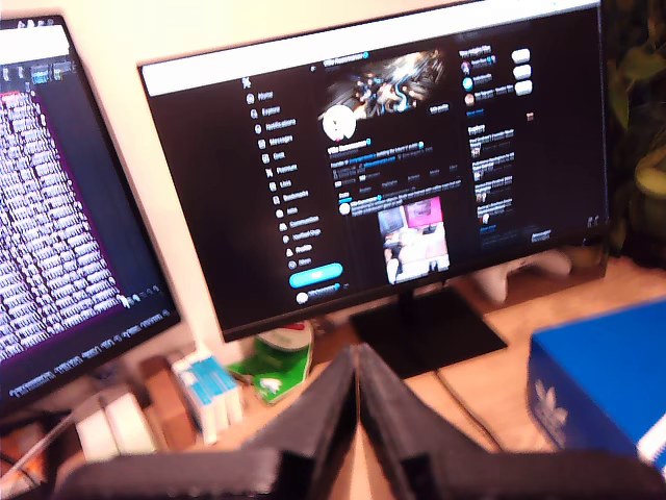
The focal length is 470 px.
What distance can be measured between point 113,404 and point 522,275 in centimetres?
66.7

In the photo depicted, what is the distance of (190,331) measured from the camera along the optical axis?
66.5cm

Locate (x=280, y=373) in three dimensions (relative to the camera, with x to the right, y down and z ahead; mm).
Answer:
(-90, 160, 659)

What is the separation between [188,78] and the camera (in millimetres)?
496

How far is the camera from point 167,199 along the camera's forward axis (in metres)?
0.60

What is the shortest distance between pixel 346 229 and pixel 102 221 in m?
0.28

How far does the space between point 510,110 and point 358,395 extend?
0.55m

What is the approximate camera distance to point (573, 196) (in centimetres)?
62.6

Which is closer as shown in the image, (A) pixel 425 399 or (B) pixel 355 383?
(B) pixel 355 383

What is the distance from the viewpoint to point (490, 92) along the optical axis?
56.4 centimetres

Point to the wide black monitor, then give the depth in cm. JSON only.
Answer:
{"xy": [384, 156], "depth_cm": 55.8}

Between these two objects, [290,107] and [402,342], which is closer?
[290,107]

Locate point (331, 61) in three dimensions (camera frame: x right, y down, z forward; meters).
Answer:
(-0.015, -0.218, 0.519)

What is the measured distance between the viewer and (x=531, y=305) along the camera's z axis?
74.3cm

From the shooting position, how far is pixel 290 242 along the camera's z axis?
56.1cm

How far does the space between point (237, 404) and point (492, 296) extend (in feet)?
1.38

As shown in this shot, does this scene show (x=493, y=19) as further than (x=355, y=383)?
Yes

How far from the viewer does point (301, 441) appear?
0.08m
